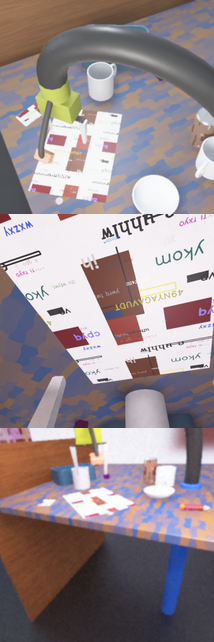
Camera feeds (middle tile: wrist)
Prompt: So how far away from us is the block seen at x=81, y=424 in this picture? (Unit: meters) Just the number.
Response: 0.446

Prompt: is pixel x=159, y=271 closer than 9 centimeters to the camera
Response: no

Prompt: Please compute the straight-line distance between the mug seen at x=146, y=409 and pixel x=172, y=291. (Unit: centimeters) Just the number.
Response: 22.7

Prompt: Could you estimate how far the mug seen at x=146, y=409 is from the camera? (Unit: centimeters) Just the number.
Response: 29.7

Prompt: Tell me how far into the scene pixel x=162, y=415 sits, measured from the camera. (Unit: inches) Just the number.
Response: 11.6

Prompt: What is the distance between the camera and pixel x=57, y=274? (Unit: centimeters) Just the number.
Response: 17.8

